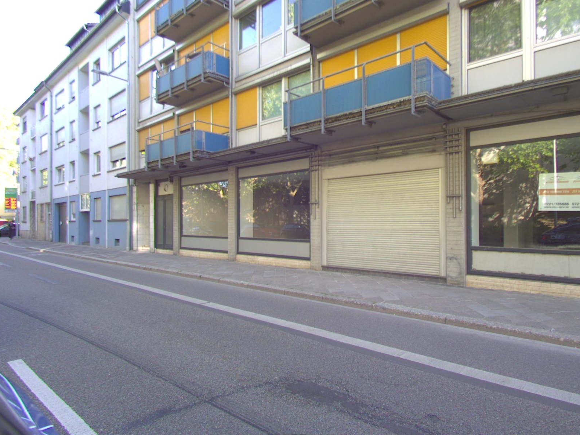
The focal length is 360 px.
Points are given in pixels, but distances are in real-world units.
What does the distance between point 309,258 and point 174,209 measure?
7970 millimetres

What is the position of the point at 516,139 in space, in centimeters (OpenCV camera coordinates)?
(453, -152, 707)

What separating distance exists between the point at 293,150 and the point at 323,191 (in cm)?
172

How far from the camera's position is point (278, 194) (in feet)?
66.8

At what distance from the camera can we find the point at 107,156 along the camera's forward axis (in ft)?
70.2

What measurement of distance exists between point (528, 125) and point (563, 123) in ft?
1.85

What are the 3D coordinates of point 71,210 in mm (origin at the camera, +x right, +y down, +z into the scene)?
(-15720, -521, 26659)

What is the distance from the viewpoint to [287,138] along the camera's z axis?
9.88m

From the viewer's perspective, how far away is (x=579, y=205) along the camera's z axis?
252 inches

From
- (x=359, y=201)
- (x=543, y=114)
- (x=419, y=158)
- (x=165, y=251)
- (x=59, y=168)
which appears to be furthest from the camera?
(x=59, y=168)

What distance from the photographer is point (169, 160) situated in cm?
1375

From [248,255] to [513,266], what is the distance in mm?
8251

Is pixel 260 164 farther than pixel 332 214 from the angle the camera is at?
Yes

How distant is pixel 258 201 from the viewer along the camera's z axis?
63.3 ft

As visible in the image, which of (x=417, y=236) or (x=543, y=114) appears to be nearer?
(x=543, y=114)

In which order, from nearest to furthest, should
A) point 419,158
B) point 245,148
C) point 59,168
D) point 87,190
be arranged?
1. point 419,158
2. point 245,148
3. point 87,190
4. point 59,168

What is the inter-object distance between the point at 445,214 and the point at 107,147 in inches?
784

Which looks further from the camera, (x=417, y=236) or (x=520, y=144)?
(x=417, y=236)

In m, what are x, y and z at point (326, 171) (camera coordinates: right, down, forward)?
(1.05, -1.29, 10.37)

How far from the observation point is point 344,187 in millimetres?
9952

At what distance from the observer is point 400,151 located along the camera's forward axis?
28.3 ft

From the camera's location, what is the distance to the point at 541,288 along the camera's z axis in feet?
22.0

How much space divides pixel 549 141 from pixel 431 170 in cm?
231
